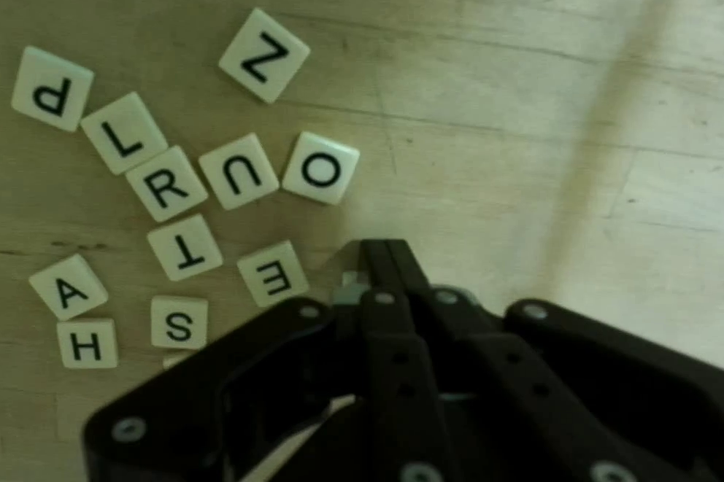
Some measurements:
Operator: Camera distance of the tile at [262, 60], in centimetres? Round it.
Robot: The depth of the tile at [262, 60] is 15 centimetres.
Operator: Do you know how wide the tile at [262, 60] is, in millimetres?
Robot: The width across the tile at [262, 60] works out to 19 millimetres.
